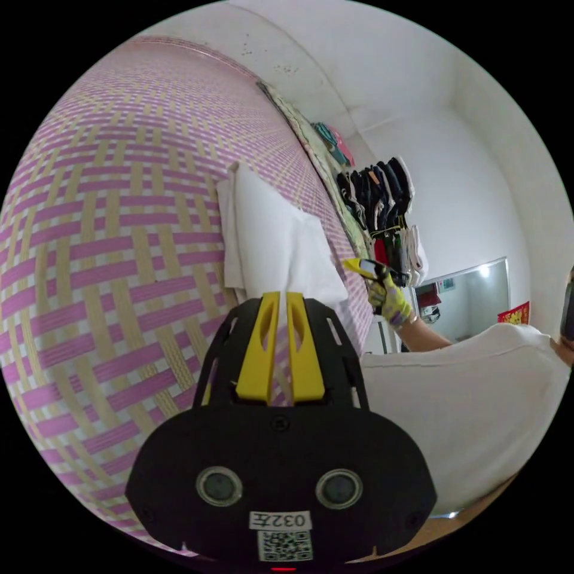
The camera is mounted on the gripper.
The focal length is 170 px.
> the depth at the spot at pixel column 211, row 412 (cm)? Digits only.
4.8
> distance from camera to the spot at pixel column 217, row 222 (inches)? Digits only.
7.4
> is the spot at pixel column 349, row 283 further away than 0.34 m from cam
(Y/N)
Y
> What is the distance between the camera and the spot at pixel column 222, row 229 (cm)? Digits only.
19.3
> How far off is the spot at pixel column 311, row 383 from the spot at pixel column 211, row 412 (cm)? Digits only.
4.1
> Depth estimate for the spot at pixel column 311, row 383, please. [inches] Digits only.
2.6
